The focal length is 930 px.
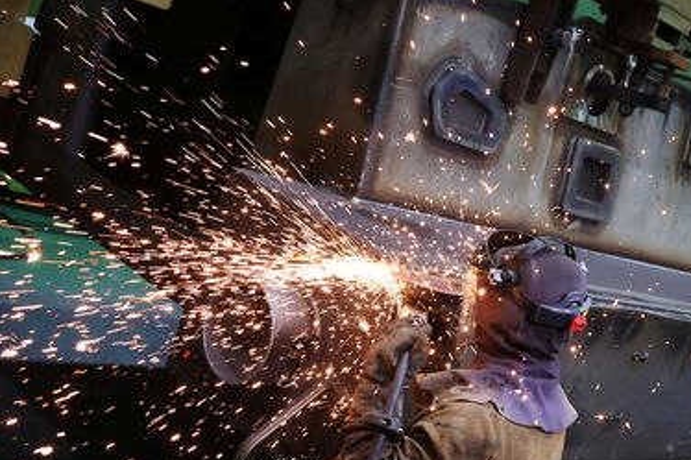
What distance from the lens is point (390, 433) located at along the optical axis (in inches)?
71.2

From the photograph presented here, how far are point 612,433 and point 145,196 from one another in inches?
72.3

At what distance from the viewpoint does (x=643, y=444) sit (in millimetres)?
2799

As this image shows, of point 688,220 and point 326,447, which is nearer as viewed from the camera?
point 326,447

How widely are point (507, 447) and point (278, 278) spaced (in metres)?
0.71

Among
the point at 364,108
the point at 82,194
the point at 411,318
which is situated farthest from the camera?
the point at 82,194

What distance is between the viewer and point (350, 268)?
7.59ft

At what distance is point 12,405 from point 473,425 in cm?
265

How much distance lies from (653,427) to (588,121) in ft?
3.57

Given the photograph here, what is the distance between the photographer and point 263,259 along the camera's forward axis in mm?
2476

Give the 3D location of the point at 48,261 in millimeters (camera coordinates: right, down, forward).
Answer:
(-1851, 207, 6095)

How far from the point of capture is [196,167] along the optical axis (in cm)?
333

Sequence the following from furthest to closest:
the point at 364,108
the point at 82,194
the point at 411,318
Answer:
the point at 82,194 > the point at 364,108 > the point at 411,318

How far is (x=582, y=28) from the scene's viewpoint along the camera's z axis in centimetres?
310

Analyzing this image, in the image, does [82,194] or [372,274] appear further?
[82,194]

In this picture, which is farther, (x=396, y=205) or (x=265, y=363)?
(x=396, y=205)

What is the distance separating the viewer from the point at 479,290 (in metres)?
2.08

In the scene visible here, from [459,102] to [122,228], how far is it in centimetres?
125

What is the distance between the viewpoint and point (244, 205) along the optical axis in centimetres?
248

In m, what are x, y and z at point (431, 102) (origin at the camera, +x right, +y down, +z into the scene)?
(0.26, -0.38, 2.77)

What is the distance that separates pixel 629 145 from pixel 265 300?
1.77 m

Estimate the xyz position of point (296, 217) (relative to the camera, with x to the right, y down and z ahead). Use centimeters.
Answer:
(-12, -3, 238)

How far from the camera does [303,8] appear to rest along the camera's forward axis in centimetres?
290
